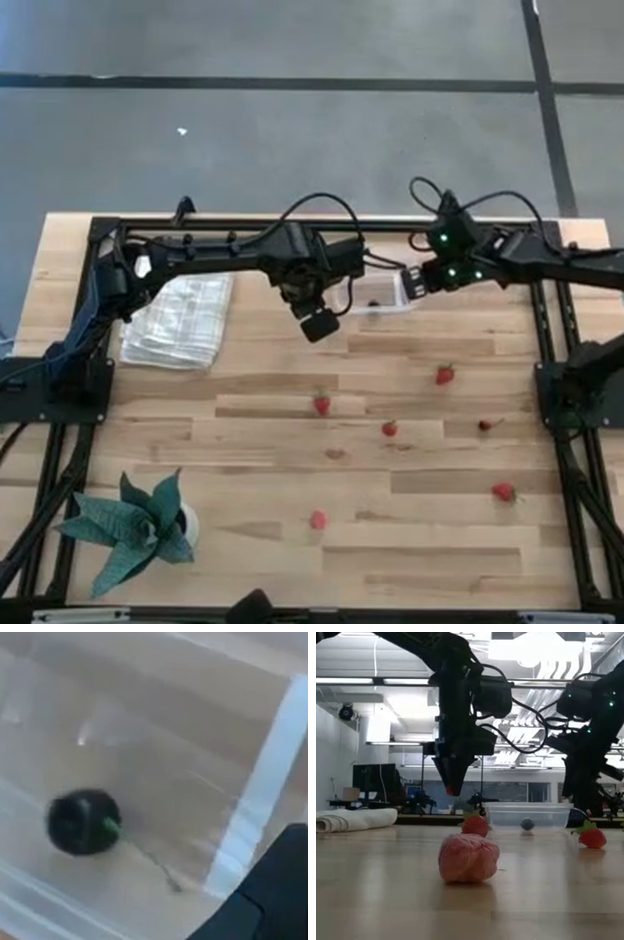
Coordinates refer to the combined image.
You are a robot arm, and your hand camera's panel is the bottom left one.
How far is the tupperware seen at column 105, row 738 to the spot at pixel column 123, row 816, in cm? My estimate is 3.2 cm.
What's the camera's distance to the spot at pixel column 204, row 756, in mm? It's about 198 mm away.
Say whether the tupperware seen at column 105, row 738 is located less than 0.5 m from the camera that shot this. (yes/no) yes
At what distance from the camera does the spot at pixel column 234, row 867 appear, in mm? About 188 mm from the camera.
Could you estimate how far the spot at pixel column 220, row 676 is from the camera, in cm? That's 19.8 cm.
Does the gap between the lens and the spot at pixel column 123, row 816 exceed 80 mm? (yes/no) yes
